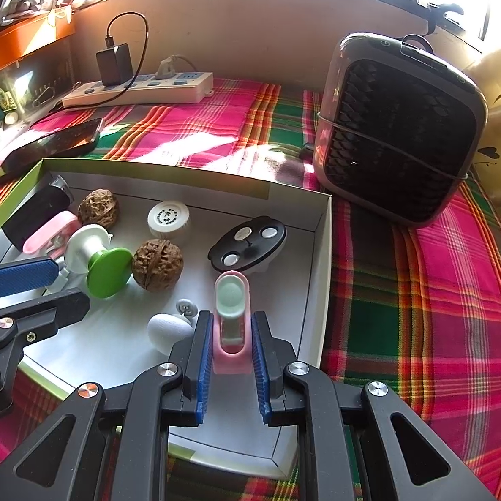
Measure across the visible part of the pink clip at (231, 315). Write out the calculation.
Actual size ≈ 4.9 cm
Edge pixels: (230, 270), (233, 374)
Size in the image = √((233 - 230)² + (374 - 270)²) = 104 px
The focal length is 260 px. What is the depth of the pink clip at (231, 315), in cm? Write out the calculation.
Distance from the camera = focal length × actual size / size in the image = 260 × 4.9 / 104 = 12.2 cm
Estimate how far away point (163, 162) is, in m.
0.22
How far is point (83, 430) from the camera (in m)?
0.05
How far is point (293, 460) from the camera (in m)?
0.07
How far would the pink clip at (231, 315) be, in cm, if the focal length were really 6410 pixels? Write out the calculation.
Distance from the camera = focal length × actual size / size in the image = 6410 × 4.9 / 104 = 302.0 cm
